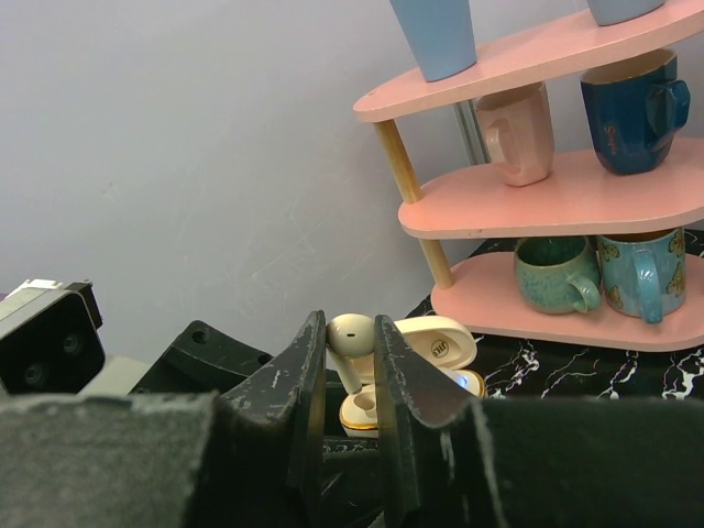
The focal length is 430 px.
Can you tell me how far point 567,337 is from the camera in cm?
54.7

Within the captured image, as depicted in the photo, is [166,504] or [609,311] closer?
[166,504]

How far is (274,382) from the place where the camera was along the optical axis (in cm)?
8.8

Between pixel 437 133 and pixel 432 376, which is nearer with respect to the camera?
pixel 432 376

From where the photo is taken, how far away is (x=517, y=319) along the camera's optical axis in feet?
1.968

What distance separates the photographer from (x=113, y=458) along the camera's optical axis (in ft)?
0.103

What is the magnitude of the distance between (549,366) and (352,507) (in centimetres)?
46.8

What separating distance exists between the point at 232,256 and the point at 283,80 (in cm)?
25.4

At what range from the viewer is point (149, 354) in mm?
561

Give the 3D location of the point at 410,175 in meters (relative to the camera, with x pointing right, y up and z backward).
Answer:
(0.079, 0.135, -0.626)

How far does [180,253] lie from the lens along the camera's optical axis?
561mm

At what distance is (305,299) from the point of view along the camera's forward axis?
0.683m

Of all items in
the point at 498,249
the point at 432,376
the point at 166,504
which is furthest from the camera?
the point at 498,249

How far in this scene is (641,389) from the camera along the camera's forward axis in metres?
0.476

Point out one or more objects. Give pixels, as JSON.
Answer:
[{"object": "open case", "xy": [431, 350]}]

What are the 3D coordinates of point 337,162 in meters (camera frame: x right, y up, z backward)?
(-0.030, 0.165, -0.669)

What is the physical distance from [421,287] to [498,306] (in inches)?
8.17

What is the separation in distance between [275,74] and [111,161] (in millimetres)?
241
